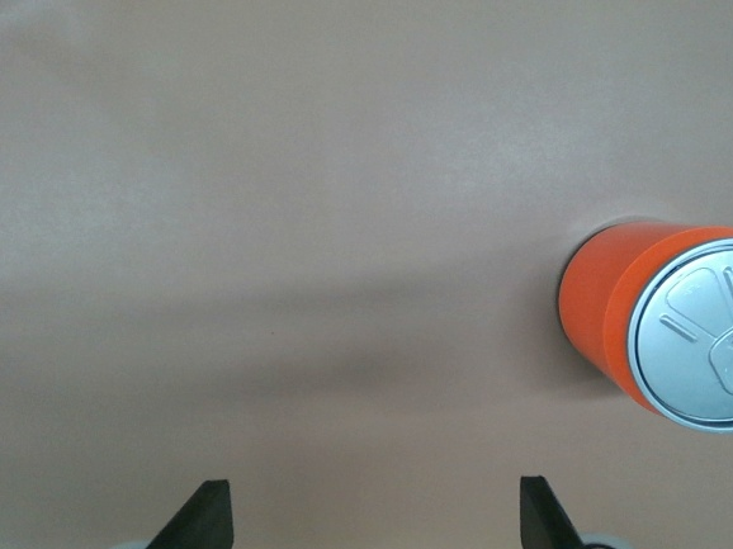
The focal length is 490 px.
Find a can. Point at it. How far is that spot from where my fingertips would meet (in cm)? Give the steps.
Where the fingertips would meet: at (376, 485), depth ≈ 16.4 cm
Can: at (691, 316), depth ≈ 39.8 cm
Forward = object depth − fingertip depth = 39.8 − 16.4 = 23.4 cm
Right of the fingertips ≈ 24.2 cm
Down from the fingertips ≈ -5.2 cm
Distance = √(forward² + right² + down²) = √(23.4² + 24.2² + (-5.2)²) = 34.1 cm
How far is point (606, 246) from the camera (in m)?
0.515
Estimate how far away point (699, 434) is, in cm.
63.3
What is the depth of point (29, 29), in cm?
57.5
